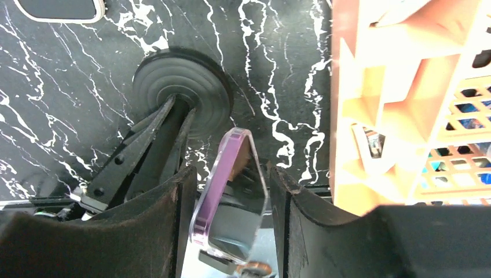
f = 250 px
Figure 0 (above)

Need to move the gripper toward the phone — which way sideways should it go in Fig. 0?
left
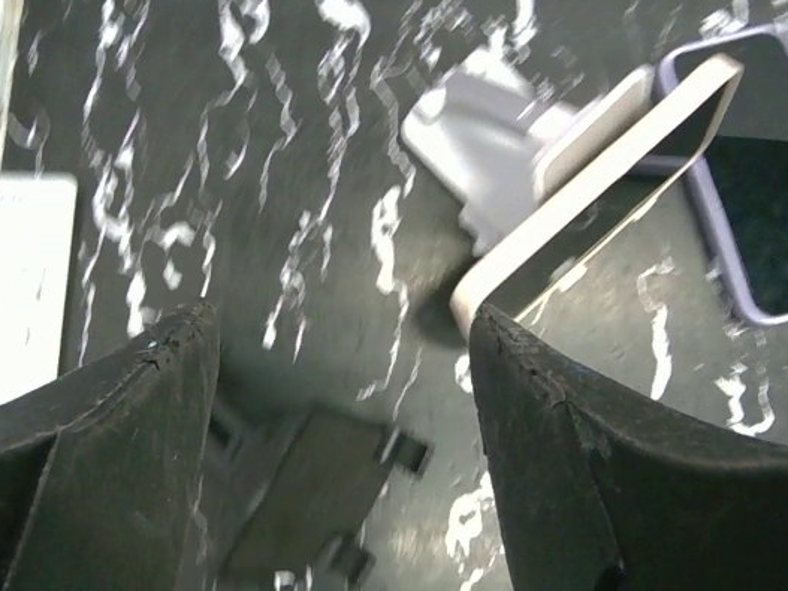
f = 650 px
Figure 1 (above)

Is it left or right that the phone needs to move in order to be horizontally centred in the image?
left
